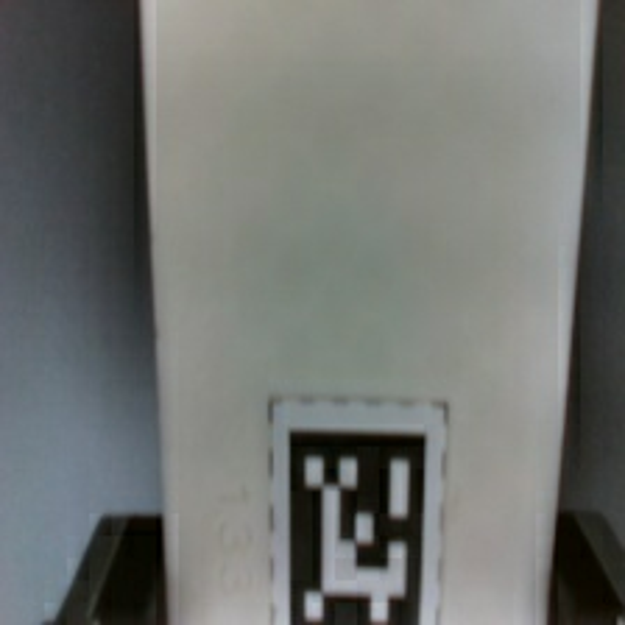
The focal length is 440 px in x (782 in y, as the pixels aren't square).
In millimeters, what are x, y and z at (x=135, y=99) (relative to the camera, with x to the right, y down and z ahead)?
(-38, -24, 92)

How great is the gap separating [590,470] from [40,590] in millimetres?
128

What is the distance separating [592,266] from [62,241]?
11.3 centimetres

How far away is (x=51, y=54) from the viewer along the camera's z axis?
0.298 ft

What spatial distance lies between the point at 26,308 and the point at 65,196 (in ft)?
0.06

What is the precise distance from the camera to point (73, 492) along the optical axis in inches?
3.99

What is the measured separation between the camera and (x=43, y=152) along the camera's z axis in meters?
0.09

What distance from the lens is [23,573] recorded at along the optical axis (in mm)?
105

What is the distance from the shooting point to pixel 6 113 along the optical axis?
0.09 meters

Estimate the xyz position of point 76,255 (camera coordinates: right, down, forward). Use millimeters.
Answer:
(-51, -6, 95)

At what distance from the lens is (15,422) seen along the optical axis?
3.92 inches

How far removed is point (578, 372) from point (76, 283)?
109 mm

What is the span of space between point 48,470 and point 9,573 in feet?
0.06

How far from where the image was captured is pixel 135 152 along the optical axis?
9.3 cm

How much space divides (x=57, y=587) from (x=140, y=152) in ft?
0.20

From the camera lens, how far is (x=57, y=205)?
94 mm

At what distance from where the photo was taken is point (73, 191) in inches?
3.69

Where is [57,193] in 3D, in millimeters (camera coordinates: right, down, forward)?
(-55, -14, 94)
